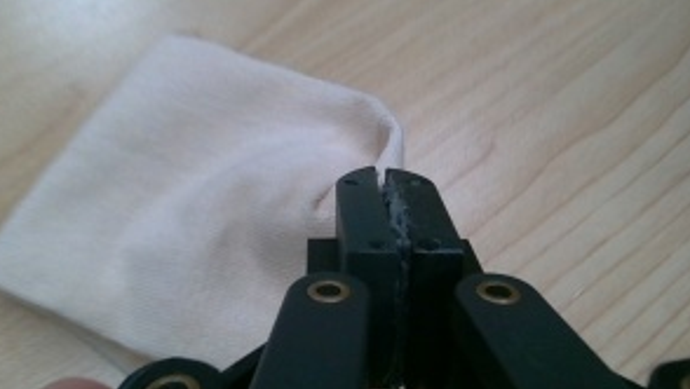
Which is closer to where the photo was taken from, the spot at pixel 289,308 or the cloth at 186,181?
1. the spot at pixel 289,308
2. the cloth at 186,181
1.
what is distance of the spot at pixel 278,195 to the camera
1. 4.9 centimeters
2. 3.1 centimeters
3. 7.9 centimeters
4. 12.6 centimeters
4.
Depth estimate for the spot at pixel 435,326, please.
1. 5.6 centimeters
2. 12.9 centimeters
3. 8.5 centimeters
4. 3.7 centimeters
3.
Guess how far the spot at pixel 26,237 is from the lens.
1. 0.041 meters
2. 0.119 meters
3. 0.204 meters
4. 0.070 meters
2.
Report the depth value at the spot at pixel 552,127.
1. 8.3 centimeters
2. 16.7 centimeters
2.
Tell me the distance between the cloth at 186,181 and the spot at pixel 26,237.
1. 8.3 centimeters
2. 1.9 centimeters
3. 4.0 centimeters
3.
